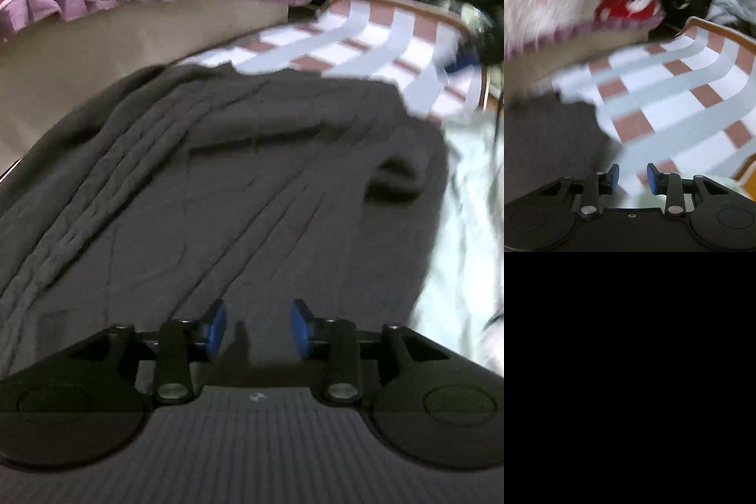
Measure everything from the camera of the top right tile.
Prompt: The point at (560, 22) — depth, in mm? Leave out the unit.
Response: 300

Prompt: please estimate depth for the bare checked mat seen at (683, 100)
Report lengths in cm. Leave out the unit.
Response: 31.6

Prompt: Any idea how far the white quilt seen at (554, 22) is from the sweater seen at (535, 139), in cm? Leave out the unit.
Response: 32.3

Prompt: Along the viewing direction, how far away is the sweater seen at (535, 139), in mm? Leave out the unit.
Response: 306

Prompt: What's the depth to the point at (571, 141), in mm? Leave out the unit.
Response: 296

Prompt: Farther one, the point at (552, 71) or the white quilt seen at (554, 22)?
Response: point at (552, 71)

